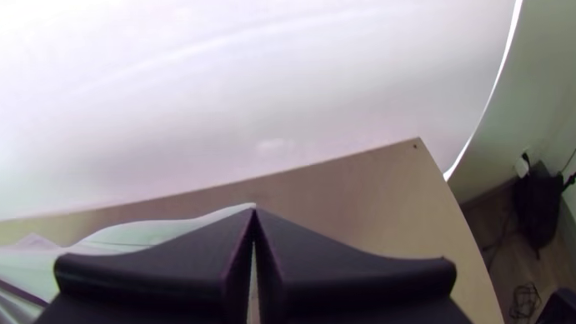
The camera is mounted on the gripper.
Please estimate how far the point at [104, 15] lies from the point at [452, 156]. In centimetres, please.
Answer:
approx 85.5cm
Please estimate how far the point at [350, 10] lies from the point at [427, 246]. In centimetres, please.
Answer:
approx 34.9cm
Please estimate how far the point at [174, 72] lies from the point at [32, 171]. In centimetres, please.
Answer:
approx 36.4cm
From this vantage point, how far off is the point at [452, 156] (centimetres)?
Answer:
About 73.3cm from the camera.
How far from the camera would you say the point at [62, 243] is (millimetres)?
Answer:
The camera is 426mm from the point at [62, 243].
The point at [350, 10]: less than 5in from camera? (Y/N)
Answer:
N
